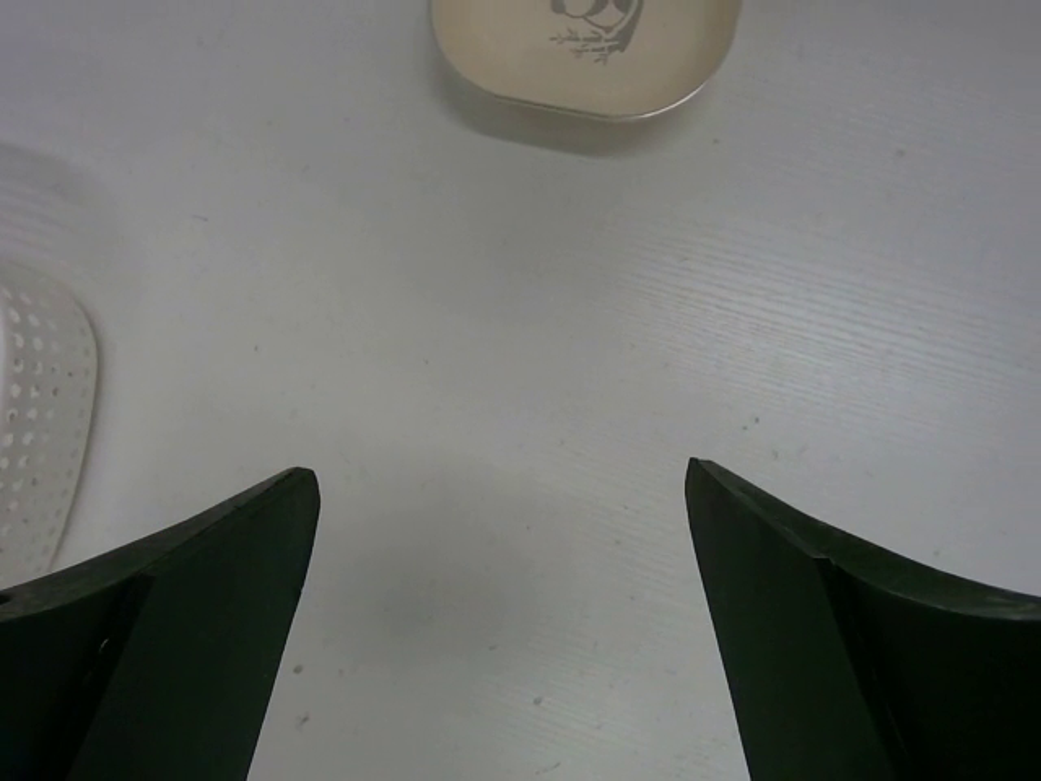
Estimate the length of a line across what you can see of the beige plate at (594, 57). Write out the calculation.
Actual size ≈ 13.2 cm
Edge pixels: (448, 60), (723, 60)
Size in pixels = 723 − 448 = 275 px
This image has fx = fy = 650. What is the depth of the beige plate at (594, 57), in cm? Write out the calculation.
Depth = focal length × actual size / size in pixels = 650 × 13.2 / 275 = 31.2 cm
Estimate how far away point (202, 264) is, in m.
0.35
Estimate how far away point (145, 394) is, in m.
0.35
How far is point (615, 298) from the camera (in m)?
0.32
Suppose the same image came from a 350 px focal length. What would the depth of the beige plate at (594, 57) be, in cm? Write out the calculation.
Depth = focal length × actual size / size in pixels = 350 × 13.2 / 275 = 16.8 cm
